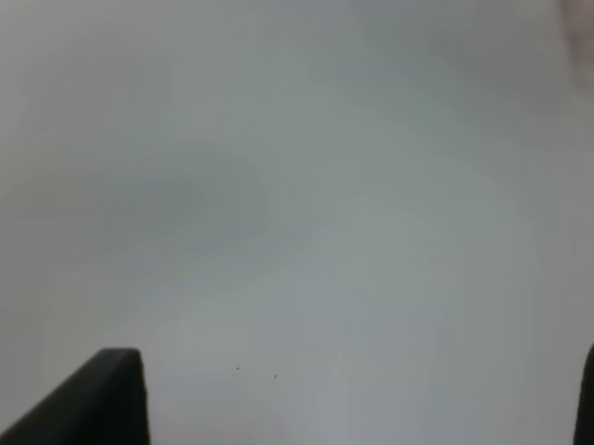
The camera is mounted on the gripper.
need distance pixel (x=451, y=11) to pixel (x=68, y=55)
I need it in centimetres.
Close to 21.4 centimetres.

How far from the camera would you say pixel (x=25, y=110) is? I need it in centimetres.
Pixel (x=25, y=110) sits about 43.7 centimetres away.

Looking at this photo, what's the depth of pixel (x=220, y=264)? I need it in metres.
It's about 0.394 metres away.

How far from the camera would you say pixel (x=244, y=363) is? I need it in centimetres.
Looks like 37.1 centimetres.

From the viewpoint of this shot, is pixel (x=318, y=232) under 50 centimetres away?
Yep

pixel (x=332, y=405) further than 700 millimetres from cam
Nope

